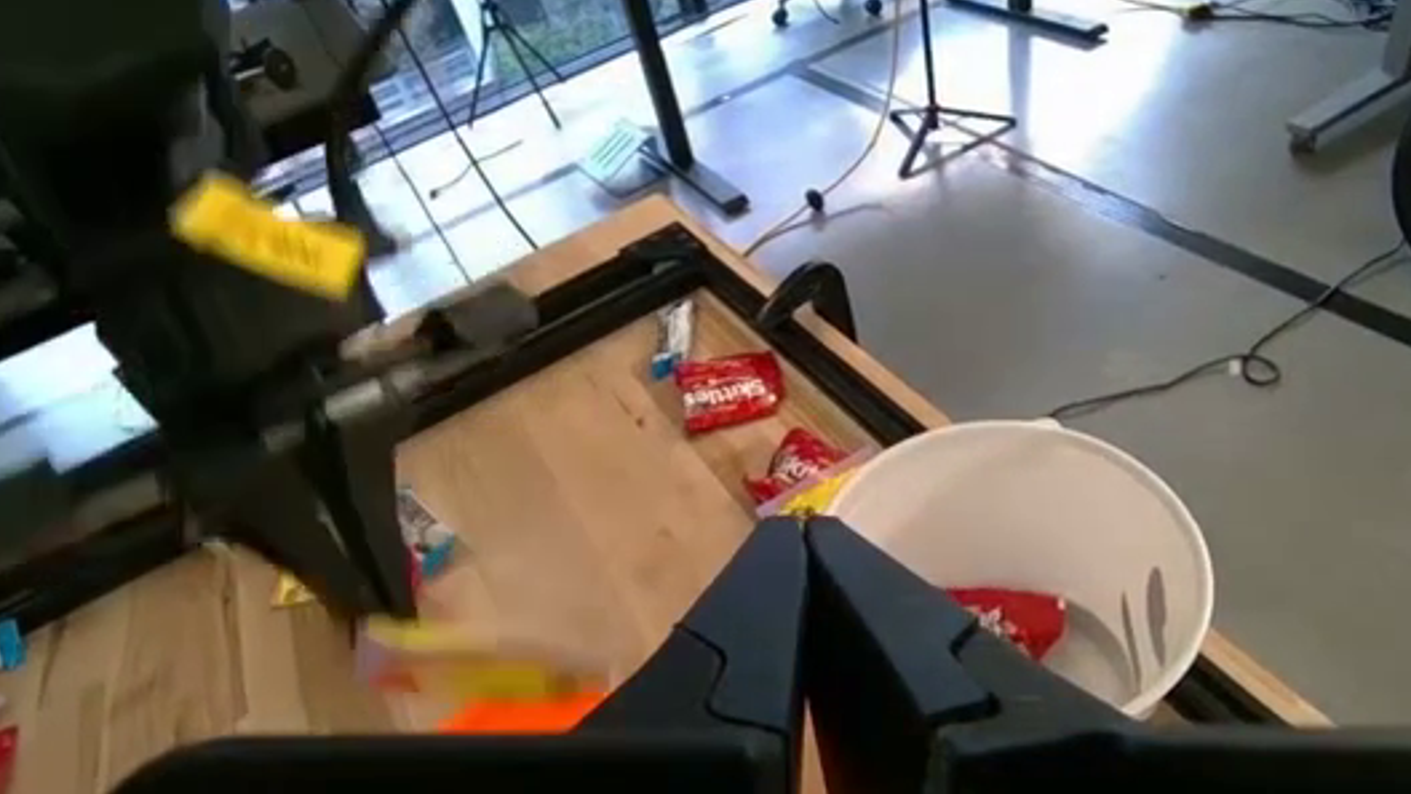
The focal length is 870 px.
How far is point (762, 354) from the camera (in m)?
0.63
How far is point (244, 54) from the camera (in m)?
0.96
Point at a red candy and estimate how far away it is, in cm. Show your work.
Position in the image: (730, 386)
Edge pixels: (684, 399), (781, 377)
Size in pixels = √((781 - 684)² + (399 - 377)²) = 99 px
Real size ≈ 6.9 cm
Distance from the camera = focal length × real size / size in pixels = 870 × 6.9 / 99 = 60.6 cm
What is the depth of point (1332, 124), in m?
2.10
